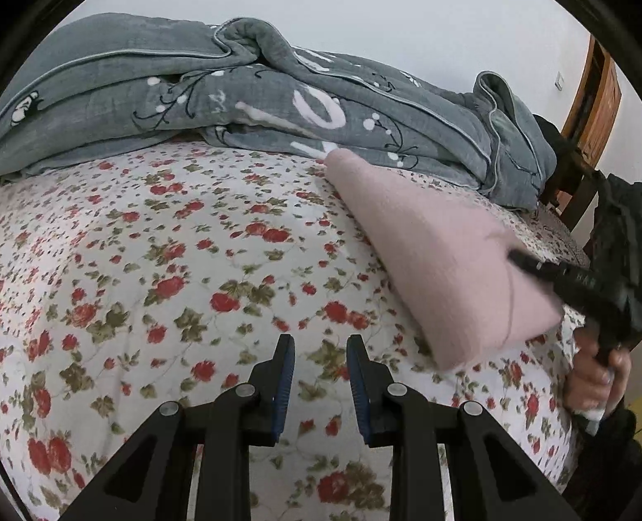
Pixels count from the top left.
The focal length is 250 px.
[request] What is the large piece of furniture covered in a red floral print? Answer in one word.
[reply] Bed
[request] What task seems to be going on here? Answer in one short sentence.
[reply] Someone seems to be using hand-held grippers to fold or move a pink cloth on a bed.
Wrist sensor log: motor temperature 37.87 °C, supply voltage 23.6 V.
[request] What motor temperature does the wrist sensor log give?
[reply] 37.87 °C
[request] Looking at this photo, what's the depth of the spot located at (440, 259) (cm)? Round it. Answer in JSON.
[reply] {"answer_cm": 16}
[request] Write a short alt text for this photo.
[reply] A black gripper faces a bed with floral bedding, a folded pink cloth and a bunched grey blanket, while a hand holds another gripper at the right.
[request] How far is it from the quilt located at (241, 95) over to the sheet located at (159, 259) (cm)? Round it. Answer in JSON.
[reply] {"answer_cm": 27}
